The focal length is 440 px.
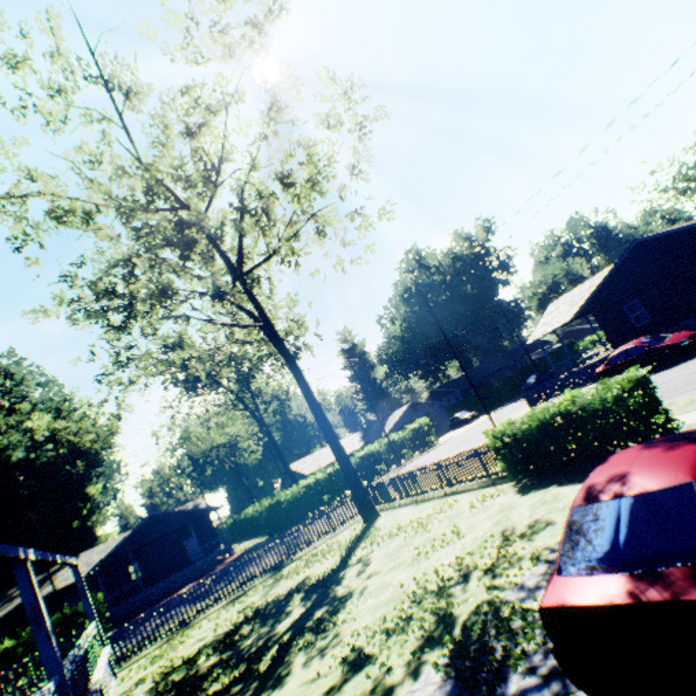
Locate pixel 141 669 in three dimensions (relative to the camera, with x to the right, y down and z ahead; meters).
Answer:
(-6.96, 10.98, 15.37)

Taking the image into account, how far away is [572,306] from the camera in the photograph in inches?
1256

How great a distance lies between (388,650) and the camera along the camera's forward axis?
7.24m

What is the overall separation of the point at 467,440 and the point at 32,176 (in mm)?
29876

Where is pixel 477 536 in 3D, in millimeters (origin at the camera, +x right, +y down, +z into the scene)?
(3201, 4634, 10487)

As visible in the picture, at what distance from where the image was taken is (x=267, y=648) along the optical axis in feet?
34.7

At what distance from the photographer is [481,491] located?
14.8 metres

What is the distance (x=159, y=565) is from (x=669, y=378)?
4495cm

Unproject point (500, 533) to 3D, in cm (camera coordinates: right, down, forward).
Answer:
(354, 429, 982)

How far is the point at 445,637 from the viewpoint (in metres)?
6.52

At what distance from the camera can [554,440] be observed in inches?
510

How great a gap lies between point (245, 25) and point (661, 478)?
18749 millimetres

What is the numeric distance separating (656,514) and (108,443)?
72.5 meters

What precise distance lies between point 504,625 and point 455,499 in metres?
9.84

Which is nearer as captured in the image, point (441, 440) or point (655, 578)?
point (655, 578)

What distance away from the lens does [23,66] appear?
16.1 meters

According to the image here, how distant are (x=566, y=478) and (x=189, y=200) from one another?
18.2m

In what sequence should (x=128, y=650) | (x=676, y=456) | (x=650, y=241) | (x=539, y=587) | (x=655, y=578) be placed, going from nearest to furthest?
(x=655, y=578) → (x=676, y=456) → (x=539, y=587) → (x=128, y=650) → (x=650, y=241)

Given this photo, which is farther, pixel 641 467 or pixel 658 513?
pixel 641 467

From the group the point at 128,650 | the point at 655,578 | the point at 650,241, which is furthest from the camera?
the point at 650,241

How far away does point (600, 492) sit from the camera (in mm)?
4457

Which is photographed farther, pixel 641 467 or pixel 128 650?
pixel 128 650

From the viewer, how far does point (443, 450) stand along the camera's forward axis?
118 feet
